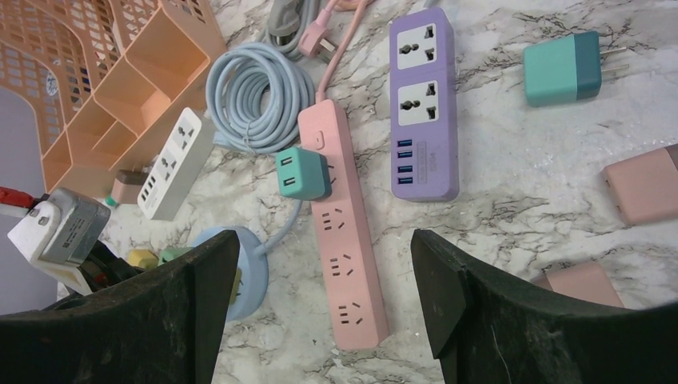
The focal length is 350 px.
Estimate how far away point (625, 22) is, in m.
0.243
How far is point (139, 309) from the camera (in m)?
0.075
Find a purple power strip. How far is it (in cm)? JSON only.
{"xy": [424, 152], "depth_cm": 27.8}
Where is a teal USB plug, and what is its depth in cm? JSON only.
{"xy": [561, 60], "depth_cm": 23.7}
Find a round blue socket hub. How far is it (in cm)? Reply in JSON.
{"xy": [253, 264], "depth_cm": 37.3}
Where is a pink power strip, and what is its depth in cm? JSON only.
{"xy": [340, 219], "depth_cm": 31.5}
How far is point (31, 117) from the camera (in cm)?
68.1
